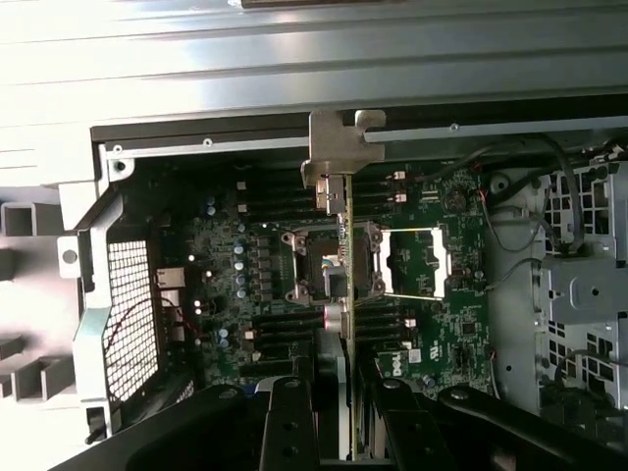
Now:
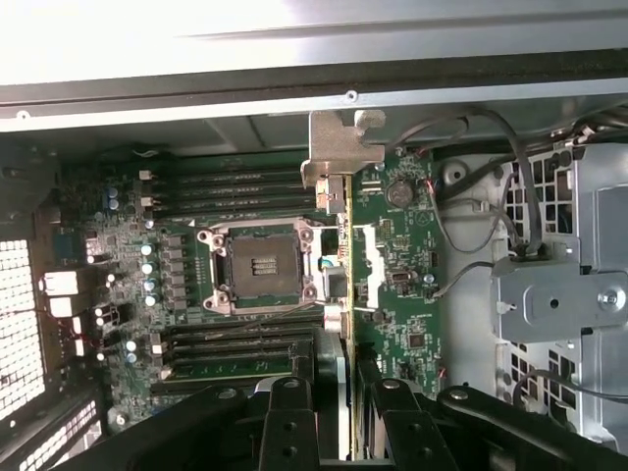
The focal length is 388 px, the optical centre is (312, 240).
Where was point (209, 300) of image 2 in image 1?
[290, 293]
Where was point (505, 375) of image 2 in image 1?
[543, 359]
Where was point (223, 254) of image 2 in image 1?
[303, 253]
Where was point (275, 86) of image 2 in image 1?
[397, 120]
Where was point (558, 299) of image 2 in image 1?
[598, 289]
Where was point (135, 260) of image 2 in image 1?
[227, 259]
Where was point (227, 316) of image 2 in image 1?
[306, 307]
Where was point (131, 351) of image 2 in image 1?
[224, 338]
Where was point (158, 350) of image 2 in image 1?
[250, 336]
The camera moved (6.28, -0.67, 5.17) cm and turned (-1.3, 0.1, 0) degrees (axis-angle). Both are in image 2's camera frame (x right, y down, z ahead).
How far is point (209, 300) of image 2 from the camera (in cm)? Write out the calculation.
Match in image 1: (290, 293)
Lens distortion: small
With the camera's turn undone = (290, 293) rotated by (1.3, -0.1, 0) degrees = (289, 284)
Shift in x = 289 - 209 = 80 px
Pixels from centre = 289 - 312 = -23 px
Depth = (focal length * move right - pixels from centre * move ahead) / shift = (388 * 6.28 - (-23) * 5.17) / 80 = (2436.64 - (-118.91)) / 80 = 2555.55 / 80 = 31.9 cm
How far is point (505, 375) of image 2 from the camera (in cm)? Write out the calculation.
Match in image 1: (543, 359)
Lens distortion: small
With the camera's turn undone = (543, 359) rotated by (1.3, -0.1, 0) degrees = (541, 349)
Shift in x = 541 - 505 = 36 px
Pixels from centre = 541 - 312 = 229 px
Depth = (focal length * move right - pixels from centre * move ahead) / shift = (388 * 6.28 - 229 * 5.17) / 36 = (2436.64 - 1183.93) / 36 = 1252.71 / 36 = 34.8 cm
